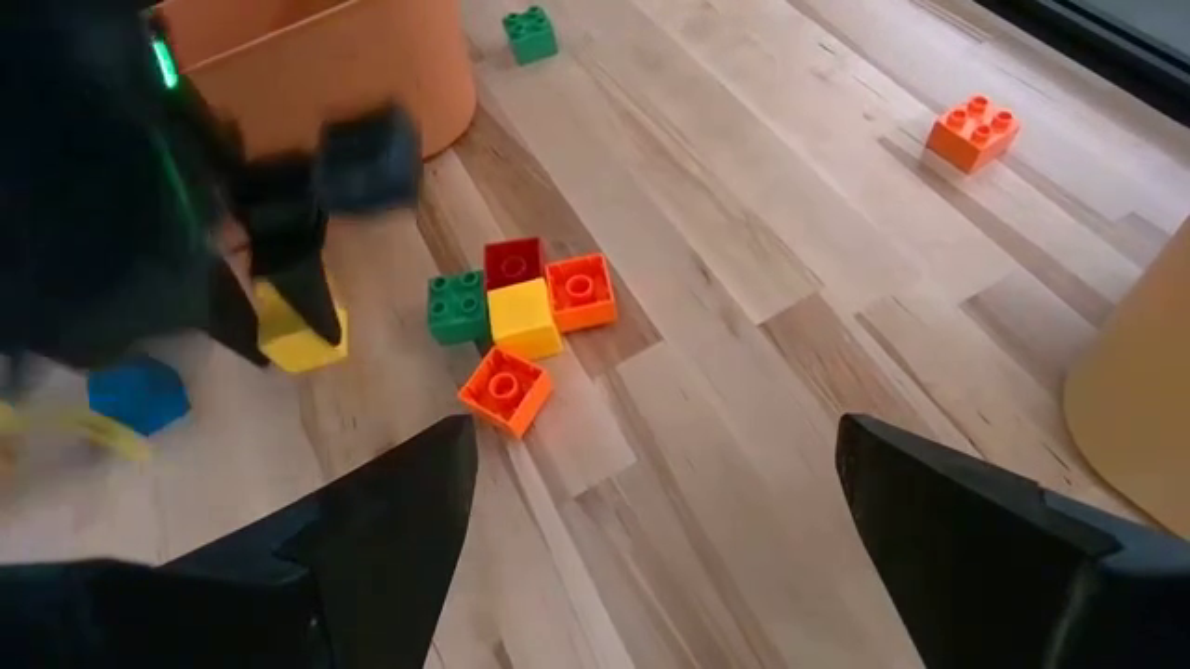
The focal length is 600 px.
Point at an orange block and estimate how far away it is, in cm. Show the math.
Location: (977, 129)
Edges: (947, 158), (997, 108)
Span in the image = √((997 − 947)² + (158 − 108)²) = 71 px
True span ≈ 3.8 cm
Distance from the camera = focal length × true span ÷ span in the image = 600 × 3.8 ÷ 71 = 32.1 cm
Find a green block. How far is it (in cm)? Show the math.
Location: (456, 305)
Edges: (452, 276), (461, 342)
Span in the image = √((461 − 452)² + (342 − 276)²) = 67 px
True span ≈ 3.6 cm
Distance from the camera = focal length × true span ÷ span in the image = 600 × 3.6 ÷ 67 = 32.2 cm
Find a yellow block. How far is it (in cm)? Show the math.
Location: (527, 335)
Edges: (491, 331), (552, 315)
Span in the image = √((552 − 491)² + (331 − 315)²) = 63 px
True span ≈ 3.1 cm
Distance from the camera = focal length × true span ÷ span in the image = 600 × 3.1 ÷ 63 = 29.5 cm
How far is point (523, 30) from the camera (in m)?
0.429
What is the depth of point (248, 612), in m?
0.049
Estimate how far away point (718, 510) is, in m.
0.268
